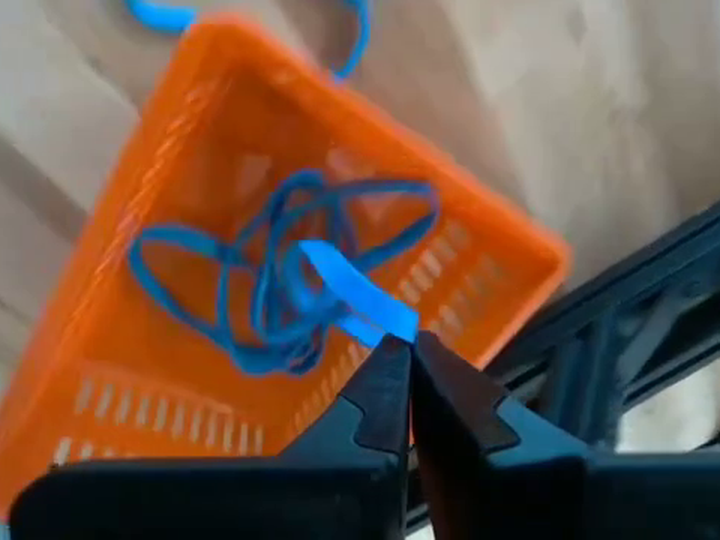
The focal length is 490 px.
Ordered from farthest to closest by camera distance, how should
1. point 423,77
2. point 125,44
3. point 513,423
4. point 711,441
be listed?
point 711,441, point 423,77, point 125,44, point 513,423

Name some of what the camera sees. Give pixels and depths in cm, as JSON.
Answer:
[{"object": "orange basket", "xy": [254, 257], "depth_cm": 17.4}]

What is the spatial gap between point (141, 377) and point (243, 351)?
4.1 cm

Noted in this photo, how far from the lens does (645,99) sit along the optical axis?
17.8 centimetres

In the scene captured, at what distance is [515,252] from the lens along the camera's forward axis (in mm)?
147

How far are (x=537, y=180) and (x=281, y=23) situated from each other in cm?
10.8

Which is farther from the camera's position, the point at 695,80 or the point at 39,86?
the point at 695,80

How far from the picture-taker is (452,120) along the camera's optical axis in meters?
0.17

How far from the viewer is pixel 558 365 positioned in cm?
20.3

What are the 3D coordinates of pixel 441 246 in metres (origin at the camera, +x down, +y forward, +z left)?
(-0.008, 0.177, -0.030)

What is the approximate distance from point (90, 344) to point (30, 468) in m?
0.04

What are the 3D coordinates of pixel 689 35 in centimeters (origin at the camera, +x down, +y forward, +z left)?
(-8.3, 16.9, -11.7)

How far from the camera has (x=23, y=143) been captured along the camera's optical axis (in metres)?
0.14

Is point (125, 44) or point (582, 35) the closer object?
point (125, 44)

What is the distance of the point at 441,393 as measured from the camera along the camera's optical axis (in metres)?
0.07

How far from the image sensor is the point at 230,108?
0.484 feet

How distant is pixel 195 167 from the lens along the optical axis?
0.508ft

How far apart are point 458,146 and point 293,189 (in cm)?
6.0
